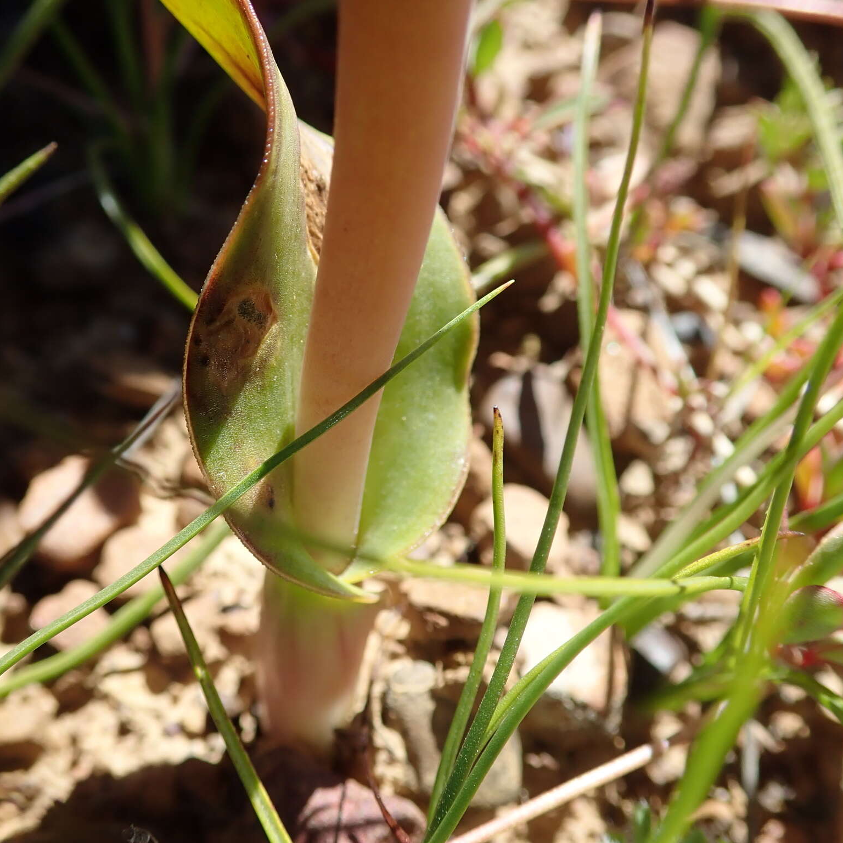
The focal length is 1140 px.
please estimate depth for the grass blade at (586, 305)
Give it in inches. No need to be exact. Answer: 4
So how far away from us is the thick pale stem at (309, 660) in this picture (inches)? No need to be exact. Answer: 3
